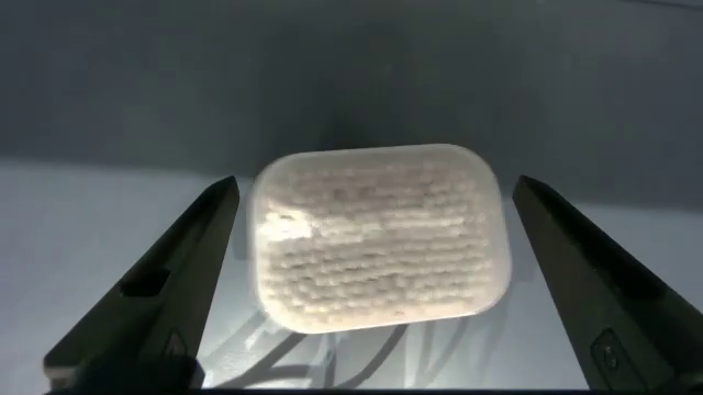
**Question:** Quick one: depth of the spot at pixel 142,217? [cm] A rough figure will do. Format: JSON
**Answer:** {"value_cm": 20}

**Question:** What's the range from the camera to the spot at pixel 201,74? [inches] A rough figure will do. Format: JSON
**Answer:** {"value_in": 9}

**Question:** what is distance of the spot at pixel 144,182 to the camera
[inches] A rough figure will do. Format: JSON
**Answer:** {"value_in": 8}

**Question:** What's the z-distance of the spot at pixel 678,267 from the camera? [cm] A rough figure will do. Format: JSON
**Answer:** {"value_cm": 22}

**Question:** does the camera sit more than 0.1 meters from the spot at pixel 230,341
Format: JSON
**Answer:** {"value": true}

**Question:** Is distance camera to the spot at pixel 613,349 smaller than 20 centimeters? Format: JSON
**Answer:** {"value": true}

